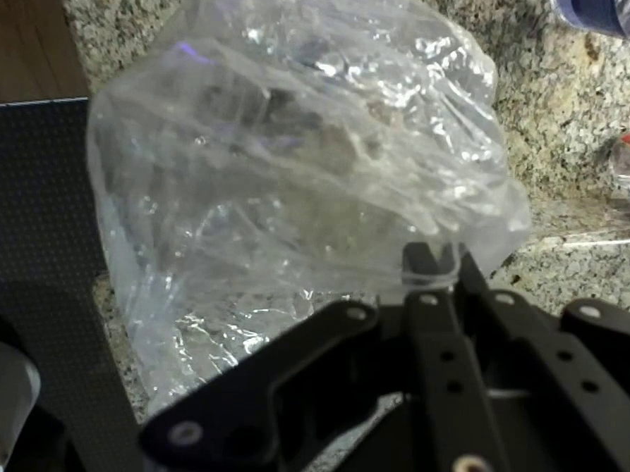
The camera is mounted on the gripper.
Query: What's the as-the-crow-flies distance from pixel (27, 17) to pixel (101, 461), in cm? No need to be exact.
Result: Approx. 157 cm.
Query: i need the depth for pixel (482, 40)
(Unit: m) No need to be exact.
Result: Approx. 0.50 m.
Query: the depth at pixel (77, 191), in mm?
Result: Approx. 1513 mm.
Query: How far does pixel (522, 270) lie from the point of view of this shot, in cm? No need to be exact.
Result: Approx. 49 cm.
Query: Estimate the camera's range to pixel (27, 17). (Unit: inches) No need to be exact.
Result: Approx. 51 in.
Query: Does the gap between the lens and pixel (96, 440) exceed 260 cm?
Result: No.
